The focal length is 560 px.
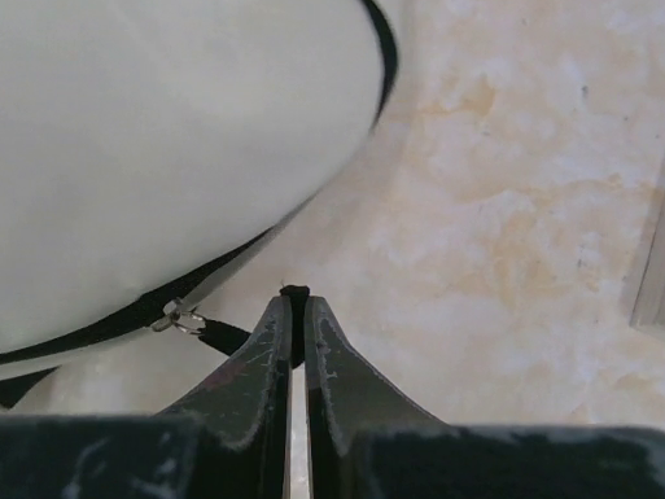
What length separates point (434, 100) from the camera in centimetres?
24.7

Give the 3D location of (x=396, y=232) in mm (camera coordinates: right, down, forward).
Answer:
(26, -7, 236)

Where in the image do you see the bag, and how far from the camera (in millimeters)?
(26, 110), 204 millimeters

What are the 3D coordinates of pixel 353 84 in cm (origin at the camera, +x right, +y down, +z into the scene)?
(0.8, -6.6, 22.2)

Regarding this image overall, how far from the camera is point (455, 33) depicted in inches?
9.96

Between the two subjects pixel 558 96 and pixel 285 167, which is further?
pixel 558 96

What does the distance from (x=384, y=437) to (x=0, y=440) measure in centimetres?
2.3

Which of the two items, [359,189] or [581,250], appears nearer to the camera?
[359,189]

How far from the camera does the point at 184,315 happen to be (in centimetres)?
21.0

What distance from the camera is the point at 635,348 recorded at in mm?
262

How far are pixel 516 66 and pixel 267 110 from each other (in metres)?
0.123

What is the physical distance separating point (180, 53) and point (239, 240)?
3.04 inches

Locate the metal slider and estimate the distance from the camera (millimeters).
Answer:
(180,319), 210 millimeters

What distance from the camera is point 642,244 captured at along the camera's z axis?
26.9 cm

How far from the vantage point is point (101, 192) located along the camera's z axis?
0.208 metres

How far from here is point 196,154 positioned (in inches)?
8.36

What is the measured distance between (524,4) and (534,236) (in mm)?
111

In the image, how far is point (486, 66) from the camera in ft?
0.838

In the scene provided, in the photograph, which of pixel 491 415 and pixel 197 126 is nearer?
pixel 197 126
